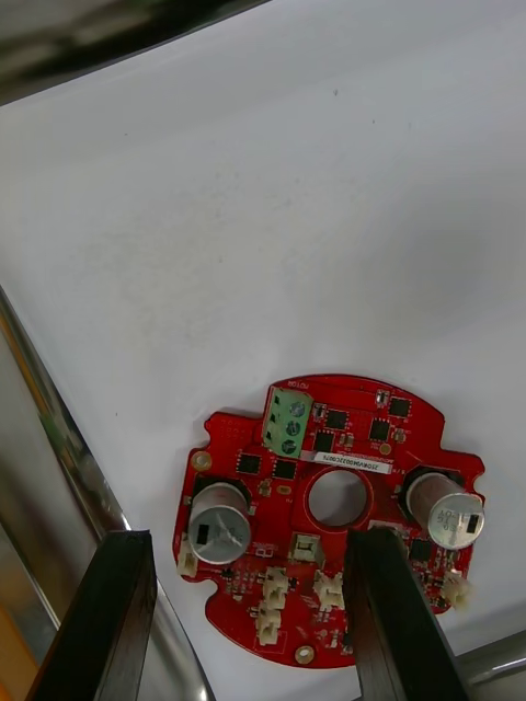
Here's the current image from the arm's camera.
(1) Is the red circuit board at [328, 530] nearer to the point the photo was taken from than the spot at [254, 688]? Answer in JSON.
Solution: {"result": true}
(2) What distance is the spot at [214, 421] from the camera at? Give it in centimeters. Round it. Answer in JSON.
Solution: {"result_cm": 12}
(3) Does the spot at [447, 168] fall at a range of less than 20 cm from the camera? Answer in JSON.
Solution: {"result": true}
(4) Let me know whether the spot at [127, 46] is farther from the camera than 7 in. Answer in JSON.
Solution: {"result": false}
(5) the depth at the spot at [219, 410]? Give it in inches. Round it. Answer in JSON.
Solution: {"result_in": 5}
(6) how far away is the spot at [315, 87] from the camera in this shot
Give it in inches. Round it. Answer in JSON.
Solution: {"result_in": 4}
